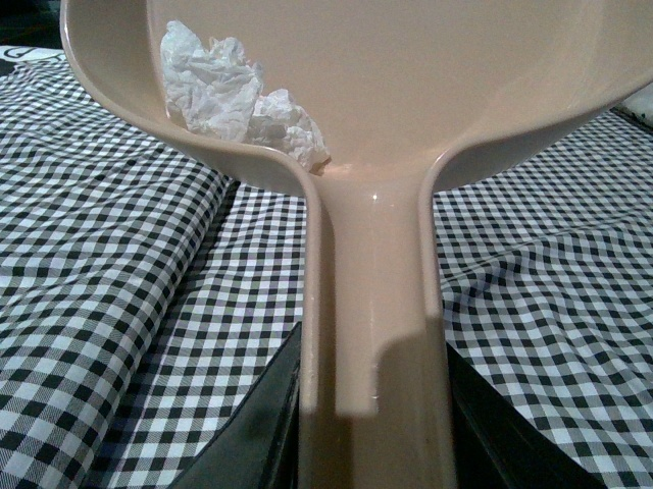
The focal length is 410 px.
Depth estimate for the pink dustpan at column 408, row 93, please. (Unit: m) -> 0.161 metres
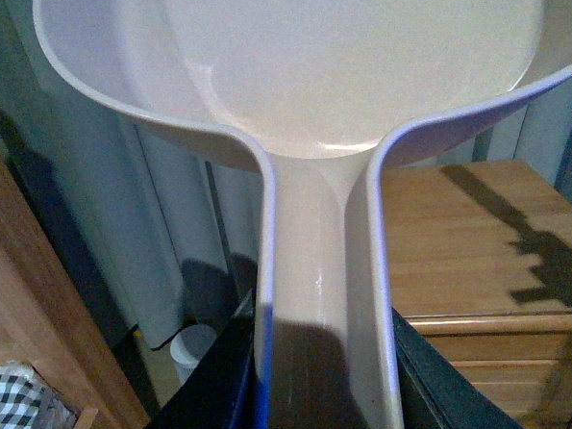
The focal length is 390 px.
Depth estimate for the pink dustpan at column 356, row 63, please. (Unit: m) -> 0.176 metres
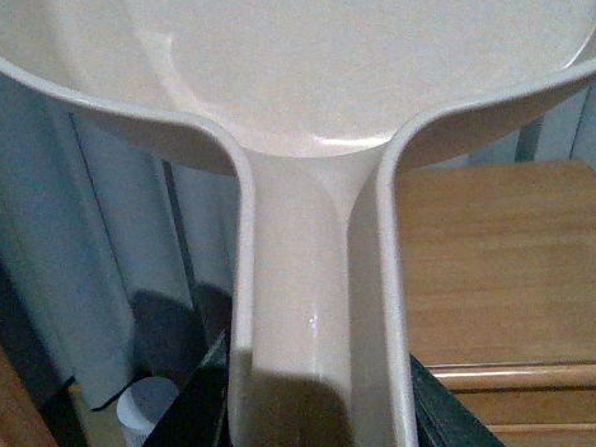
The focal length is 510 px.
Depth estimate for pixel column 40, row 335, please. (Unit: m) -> 0.984 metres
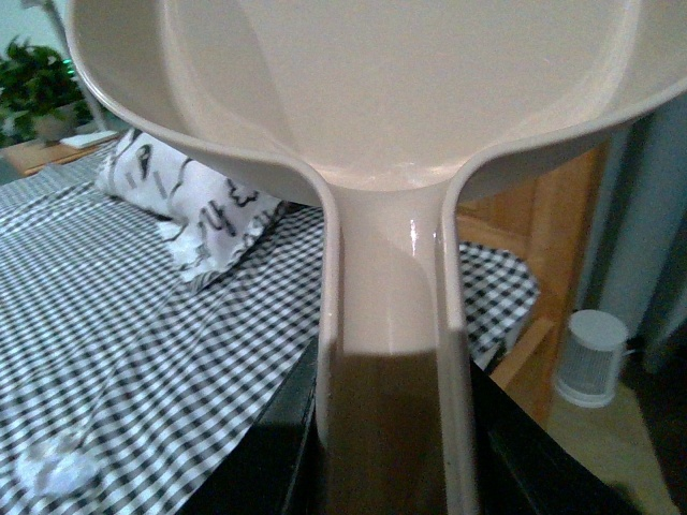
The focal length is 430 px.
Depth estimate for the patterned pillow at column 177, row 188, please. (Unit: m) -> 0.747 metres
